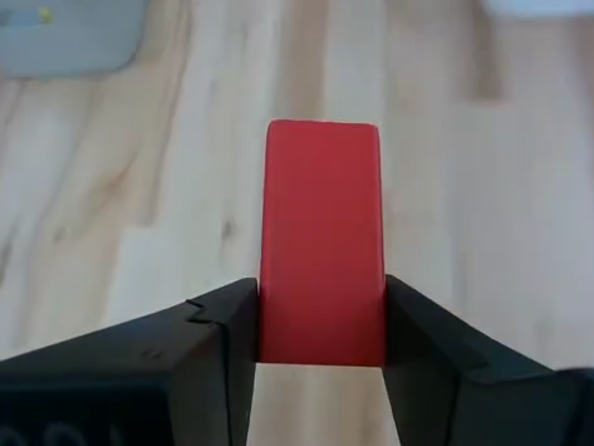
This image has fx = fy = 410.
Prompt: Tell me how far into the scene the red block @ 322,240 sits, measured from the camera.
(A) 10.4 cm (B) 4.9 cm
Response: A

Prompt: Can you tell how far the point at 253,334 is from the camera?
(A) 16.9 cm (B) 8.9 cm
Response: B

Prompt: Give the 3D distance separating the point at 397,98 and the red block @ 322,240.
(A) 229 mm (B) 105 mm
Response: A

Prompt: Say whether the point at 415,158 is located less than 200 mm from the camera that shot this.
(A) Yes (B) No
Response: B

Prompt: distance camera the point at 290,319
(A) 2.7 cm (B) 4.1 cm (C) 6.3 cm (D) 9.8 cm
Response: D

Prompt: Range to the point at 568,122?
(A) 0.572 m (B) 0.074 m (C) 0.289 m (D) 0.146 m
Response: C

